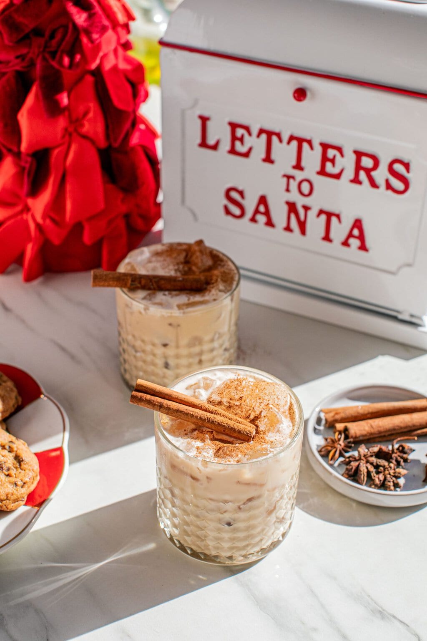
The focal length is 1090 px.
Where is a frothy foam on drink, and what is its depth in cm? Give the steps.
Location: (241, 404)
Edge pixels: (162, 424), (295, 411)
Size in the image = sqrt((295 - 162)**2 + (424 - 411)**2) = 134 px
Physical size ~ 8.0 cm
Depth = focal length * physical size / size in the image = 1090 * 8.0 / 134 = 65.1 cm
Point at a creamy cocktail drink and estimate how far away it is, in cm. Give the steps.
Location: (229, 470)
Edge pixels: (212, 561), (249, 368)
Size in the image = sqrt((249 - 212)**2 + (561 - 368)**2) = 197 px
Physical size ~ 11.6 cm
Depth = focal length * physical size / size in the image = 1090 * 11.6 / 197 = 64.2 cm
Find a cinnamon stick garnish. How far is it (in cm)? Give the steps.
Location: (193, 415)
Edge pixels: (130, 394), (252, 435)
Size in the image = sqrt((252 - 130)**2 + (435 - 394)**2) = 129 px
Physical size ~ 7.4 cm
Depth = focal length * physical size / size in the image = 1090 * 7.4 / 129 = 62.5 cm
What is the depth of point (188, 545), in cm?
66.3
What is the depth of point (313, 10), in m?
0.727
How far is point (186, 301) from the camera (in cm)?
73.7
